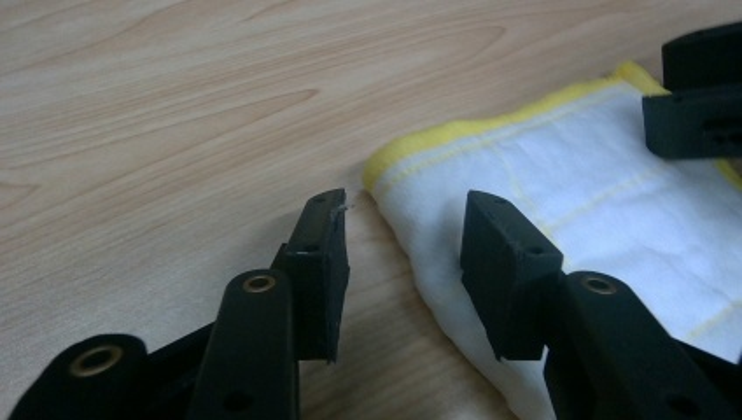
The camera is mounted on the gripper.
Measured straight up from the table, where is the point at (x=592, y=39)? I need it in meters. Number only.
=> 0.000
